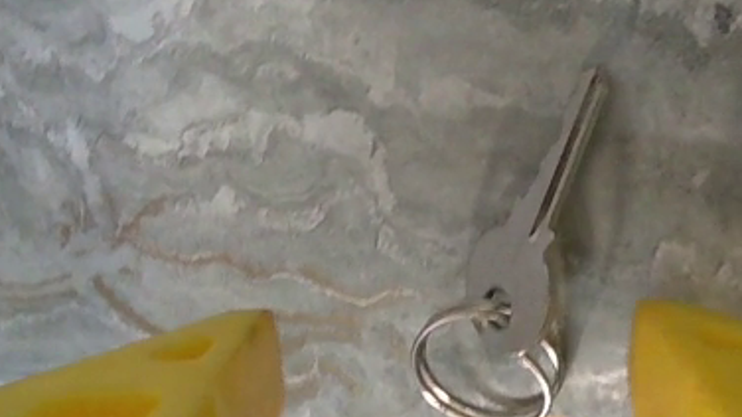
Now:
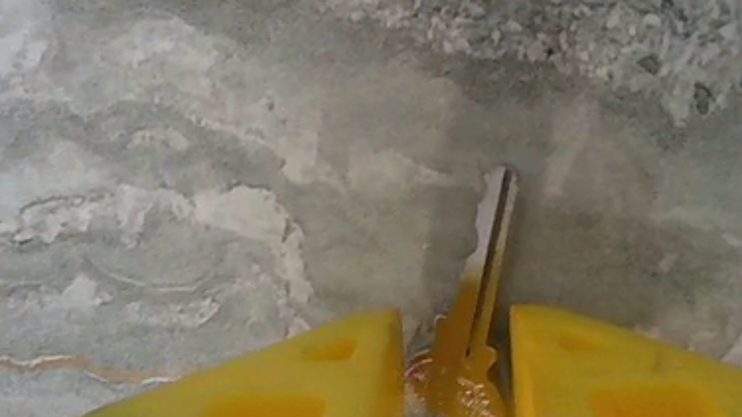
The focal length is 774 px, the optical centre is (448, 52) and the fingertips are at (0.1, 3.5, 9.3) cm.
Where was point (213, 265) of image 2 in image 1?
[319, 178]
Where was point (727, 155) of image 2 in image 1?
out of view
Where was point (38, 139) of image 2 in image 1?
[191, 73]
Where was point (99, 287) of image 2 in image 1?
[237, 196]
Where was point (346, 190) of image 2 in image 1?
[418, 112]
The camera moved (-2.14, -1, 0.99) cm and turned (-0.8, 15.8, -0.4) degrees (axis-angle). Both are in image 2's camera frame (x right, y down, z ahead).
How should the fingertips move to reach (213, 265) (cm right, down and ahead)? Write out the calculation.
Same point in image 1: (319, 178)
Lens distortion: small
With the camera's turn undone = (319, 178) rotated by (0.8, -15.8, 0.4) degrees = (82, 176)
Disparity in x = 82 - 213 = -131 px
Pixels from centre = 82 - 448 = -366 px
Depth = (focal length * move right - pixels from centre * move ahead) / disparity = (774 * (-2.14) - (-366) * 0.99) / (-131) = (-1656.36 - (-362.34)) / (-131) = -1294.02 / (-131) = 9.9 cm
Right of the camera = (x - centre x) * depth / focal length = (213 - 448) * 9.9 / 774 = -3.0 cm
Down from the camera = (y - centre y) * depth / focal length = (265 - 52) * 9.9 / 774 = 2.7 cm
Offset = (right, down, depth) - fingertips = (-3.0, 2.7, 9.9) - (0.1, 3.5, 9.3) = (-3.1, -0.8, 0.6) cm
Between the fingers? maybe
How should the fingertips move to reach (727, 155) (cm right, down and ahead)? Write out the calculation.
Same point in image 1: out of view, so can't triangulate
Depth: about 8.5 cm
Right of the camera = (x - centre x) * depth / focal length = (727 - 448) * 8.5 / 774 = 3.1 cm
Down from the camera = (y - centre y) * depth / focal length = (155 - 52) * 8.5 / 774 = 1.1 cm
Offset = (right, down, depth) - fingertips = (3.1, 1.1, 8.5) - (0.1, 3.5, 9.3) = (3.0, -2.4, -0.8) cm
Between the fingers? no
